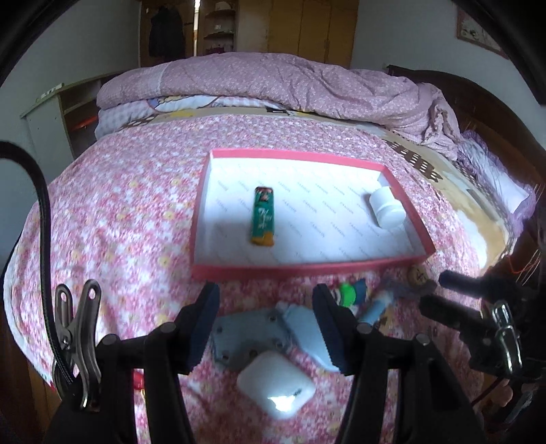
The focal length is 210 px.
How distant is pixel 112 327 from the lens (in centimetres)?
13.6

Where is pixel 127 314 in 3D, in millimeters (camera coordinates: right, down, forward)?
(-130, 76, 156)

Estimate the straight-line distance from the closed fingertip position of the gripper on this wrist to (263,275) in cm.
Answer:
5.3

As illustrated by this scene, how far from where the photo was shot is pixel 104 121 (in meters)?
0.547

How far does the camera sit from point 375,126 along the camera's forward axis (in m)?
0.728

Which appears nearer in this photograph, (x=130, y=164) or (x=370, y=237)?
(x=370, y=237)

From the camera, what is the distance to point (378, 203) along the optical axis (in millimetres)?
232

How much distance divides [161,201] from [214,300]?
18.3 centimetres

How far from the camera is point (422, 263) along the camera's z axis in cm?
22.5

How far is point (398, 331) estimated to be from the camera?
171 mm

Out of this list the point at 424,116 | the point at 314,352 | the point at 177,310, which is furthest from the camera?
the point at 424,116

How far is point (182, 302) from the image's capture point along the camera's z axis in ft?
0.568

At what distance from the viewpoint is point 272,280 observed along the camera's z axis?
0.639 ft

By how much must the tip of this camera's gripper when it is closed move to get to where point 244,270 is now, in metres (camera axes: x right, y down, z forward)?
(-0.016, -0.004, 0.041)

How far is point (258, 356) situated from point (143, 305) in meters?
0.115

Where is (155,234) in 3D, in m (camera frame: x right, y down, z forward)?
(-0.120, 0.001, 0.210)

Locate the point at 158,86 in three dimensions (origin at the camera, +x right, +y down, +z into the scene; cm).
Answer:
(-36.7, -51.0, 52.2)

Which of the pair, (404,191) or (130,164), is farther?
(130,164)

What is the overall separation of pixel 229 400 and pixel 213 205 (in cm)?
20.3

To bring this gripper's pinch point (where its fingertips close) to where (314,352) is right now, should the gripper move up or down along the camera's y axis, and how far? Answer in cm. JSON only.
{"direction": "down", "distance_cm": 6.0}

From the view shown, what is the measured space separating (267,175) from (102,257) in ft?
0.760

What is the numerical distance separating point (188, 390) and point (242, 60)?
91.7 centimetres

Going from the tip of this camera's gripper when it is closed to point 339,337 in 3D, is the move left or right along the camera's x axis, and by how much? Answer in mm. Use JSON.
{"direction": "right", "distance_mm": 30}

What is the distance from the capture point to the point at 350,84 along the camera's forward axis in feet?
1.943

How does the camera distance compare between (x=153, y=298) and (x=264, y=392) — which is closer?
(x=264, y=392)

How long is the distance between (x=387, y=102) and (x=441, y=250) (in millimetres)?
614

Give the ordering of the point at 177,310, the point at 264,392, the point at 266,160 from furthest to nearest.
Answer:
the point at 266,160 → the point at 177,310 → the point at 264,392
